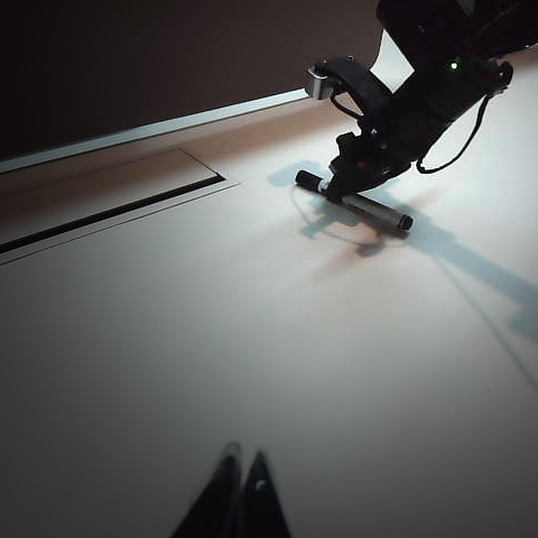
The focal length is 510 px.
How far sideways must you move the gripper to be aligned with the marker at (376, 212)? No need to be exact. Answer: Right: 4 in
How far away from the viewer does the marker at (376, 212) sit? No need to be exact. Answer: Approximately 20 in
